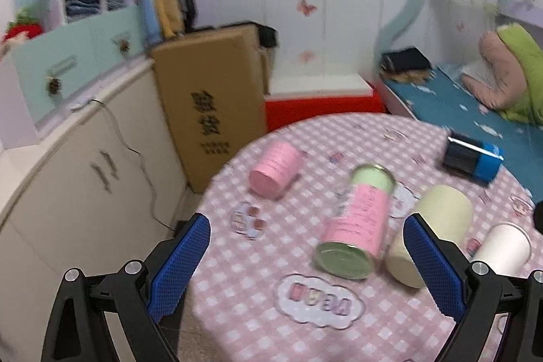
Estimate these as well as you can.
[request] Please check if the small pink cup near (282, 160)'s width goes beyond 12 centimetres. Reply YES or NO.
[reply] NO
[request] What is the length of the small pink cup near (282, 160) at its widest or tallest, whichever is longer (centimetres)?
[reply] 8.7
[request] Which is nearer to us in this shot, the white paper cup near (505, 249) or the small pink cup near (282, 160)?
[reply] white paper cup
